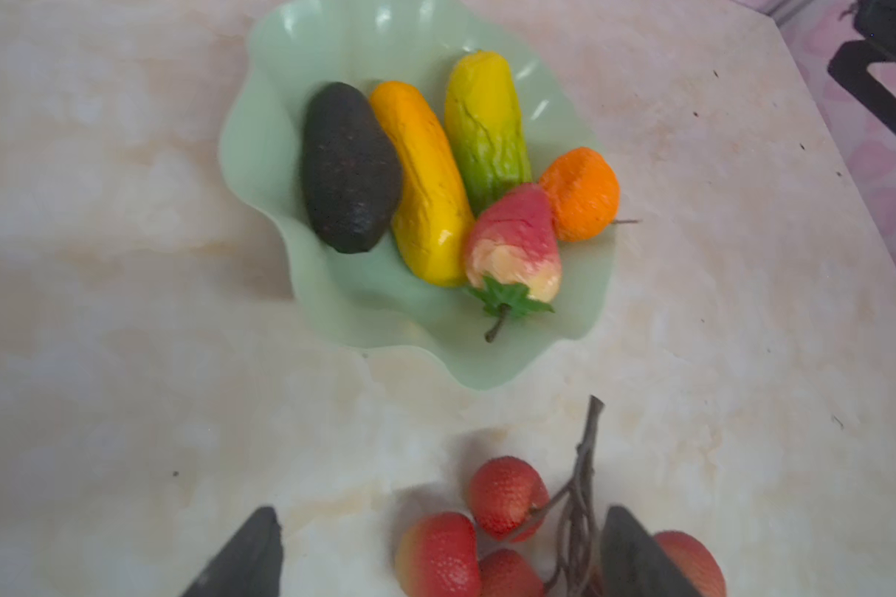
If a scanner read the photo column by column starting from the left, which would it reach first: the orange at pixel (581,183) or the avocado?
the avocado

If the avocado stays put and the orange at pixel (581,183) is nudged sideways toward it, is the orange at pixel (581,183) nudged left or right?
left

